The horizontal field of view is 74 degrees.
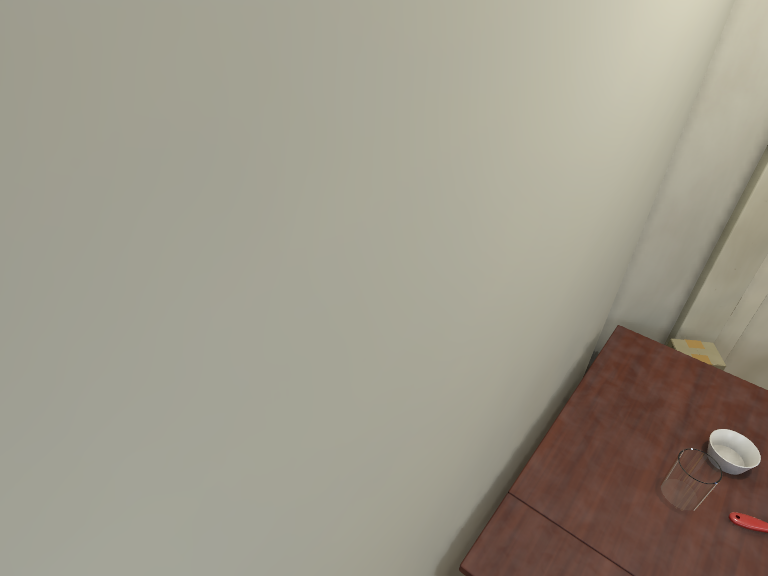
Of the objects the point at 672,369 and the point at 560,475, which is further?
the point at 672,369

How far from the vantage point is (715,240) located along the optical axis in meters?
1.437

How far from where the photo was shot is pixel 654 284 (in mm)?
1531

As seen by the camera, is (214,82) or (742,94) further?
(742,94)

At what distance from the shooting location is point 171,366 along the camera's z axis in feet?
0.786

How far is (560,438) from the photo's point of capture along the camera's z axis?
122.3 cm

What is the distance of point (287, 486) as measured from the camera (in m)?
0.380

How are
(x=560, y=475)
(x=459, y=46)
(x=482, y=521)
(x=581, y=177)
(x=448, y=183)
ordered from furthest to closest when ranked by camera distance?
(x=482, y=521) → (x=560, y=475) → (x=581, y=177) → (x=448, y=183) → (x=459, y=46)

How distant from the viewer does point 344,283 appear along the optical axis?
32.8 cm

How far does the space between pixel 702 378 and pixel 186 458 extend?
149.8 centimetres

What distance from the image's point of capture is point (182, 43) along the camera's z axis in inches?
7.12

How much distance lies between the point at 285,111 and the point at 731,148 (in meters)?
1.410

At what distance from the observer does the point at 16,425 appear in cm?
19.0

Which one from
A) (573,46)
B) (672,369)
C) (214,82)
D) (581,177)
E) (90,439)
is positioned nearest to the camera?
(214,82)

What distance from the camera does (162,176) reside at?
0.643ft

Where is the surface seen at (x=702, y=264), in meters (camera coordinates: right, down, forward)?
(0.938, -0.069, 1.489)

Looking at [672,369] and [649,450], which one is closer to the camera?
[649,450]

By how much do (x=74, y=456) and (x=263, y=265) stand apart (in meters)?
0.118

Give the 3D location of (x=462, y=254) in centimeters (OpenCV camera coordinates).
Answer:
(7.2, -3.1, 46.4)

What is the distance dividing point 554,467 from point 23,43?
4.029 ft

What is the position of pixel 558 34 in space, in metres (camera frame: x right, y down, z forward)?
(0.149, -0.217, 0.432)

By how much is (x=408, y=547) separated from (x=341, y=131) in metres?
0.692

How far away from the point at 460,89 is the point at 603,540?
1.026 m
